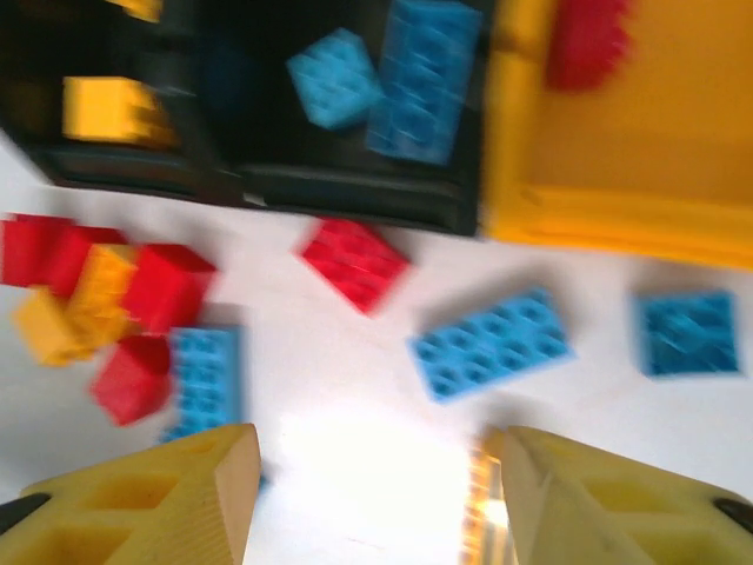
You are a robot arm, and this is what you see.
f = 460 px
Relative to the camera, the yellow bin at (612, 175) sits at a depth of 19.5 centimeters.
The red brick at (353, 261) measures 4.4 centimeters across.
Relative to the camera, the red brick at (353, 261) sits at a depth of 21.7 centimeters.
